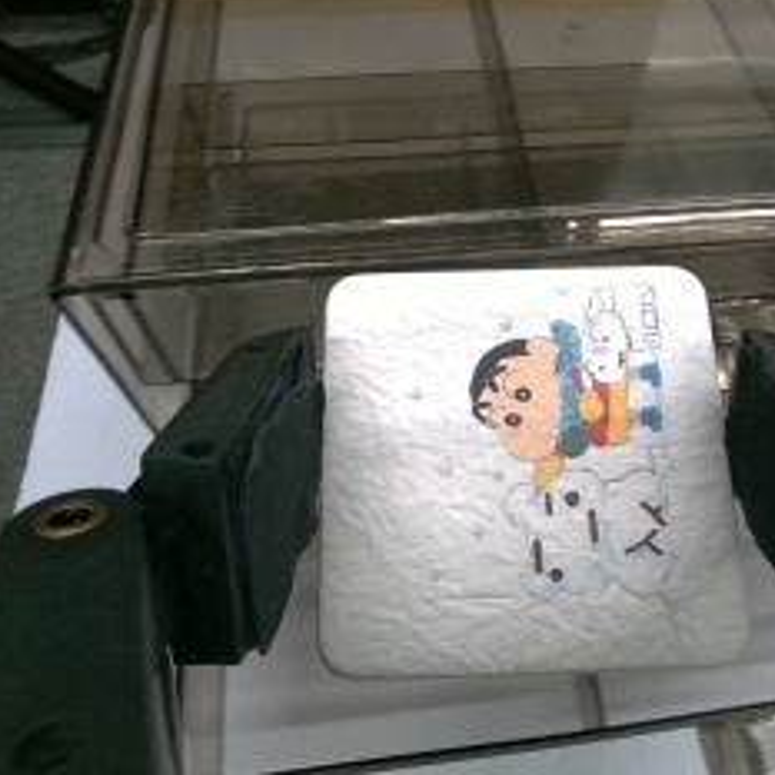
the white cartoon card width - 5.3 cm.
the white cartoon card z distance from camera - 9.4 cm.
